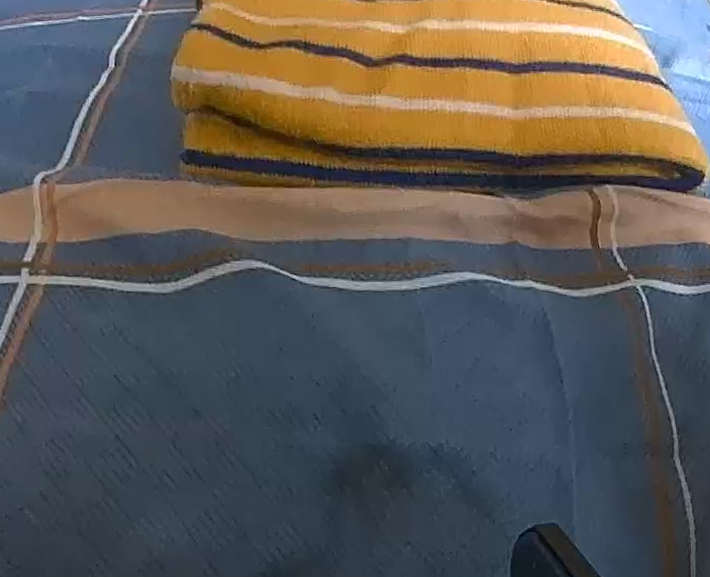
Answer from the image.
**Could you figure out which of the bed at [154, 437] and the striped garment at [416, 42] is farther away?**
striped garment

**Does the camera see the point at [620, 107] at a greater distance than the point at [36, 420]? Answer yes or no.**
Yes.

**what is distance between the bed at [154, 437] and the point at [578, 160]
Measure in cm.**
17.4

**How far into the scene is the point at [578, 160], counting from the camera in cm?**
21.8

**How far does the point at [159, 131] lie from the point of view of this shot in cm?**
25.3

**Please compute the straight-line distance between the point at [406, 147] and the point at [620, 107]. Measure in cm.**
8.8

